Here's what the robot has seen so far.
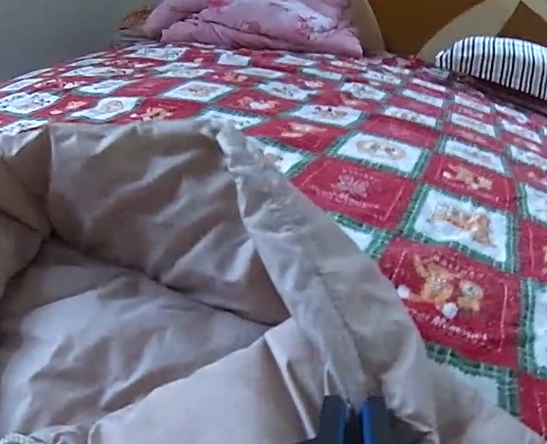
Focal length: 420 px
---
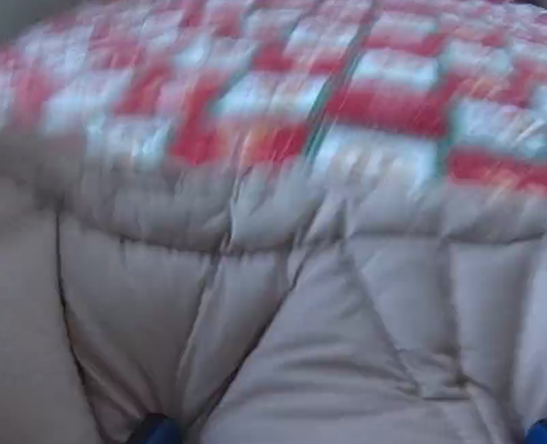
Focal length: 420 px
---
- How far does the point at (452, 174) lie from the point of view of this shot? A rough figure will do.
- About 22 centimeters
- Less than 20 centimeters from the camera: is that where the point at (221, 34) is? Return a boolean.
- False
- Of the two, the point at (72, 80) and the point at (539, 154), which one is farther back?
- The point at (72, 80)
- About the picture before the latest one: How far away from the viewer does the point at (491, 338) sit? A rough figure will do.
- About 18 centimeters
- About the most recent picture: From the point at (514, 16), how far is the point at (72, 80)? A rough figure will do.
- About 73 centimeters
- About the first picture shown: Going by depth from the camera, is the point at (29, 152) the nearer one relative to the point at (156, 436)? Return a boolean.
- False
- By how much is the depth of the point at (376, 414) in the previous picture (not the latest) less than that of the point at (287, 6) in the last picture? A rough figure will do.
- 45 centimeters
